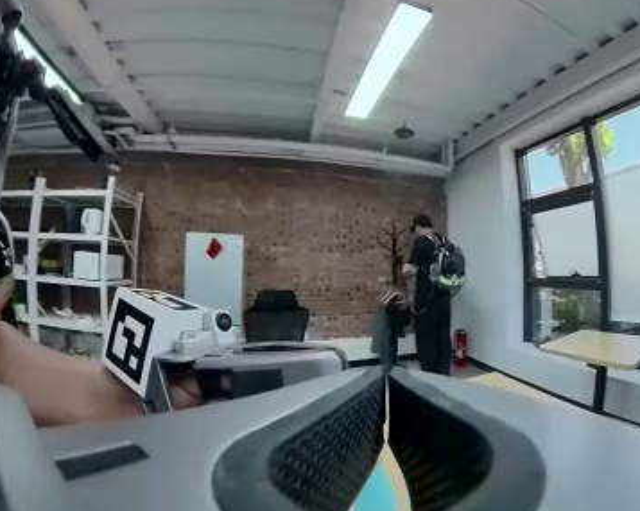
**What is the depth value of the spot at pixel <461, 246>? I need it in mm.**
roughly 3122mm

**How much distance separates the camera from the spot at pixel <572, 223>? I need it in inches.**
roughly 69.9in

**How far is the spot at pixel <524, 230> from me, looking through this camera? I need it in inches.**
roughly 90.8in

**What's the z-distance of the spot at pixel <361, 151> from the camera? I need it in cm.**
roughly 284.6cm

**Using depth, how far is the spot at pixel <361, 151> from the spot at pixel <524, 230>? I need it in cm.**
roughly 199.0cm

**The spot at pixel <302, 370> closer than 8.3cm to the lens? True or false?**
false

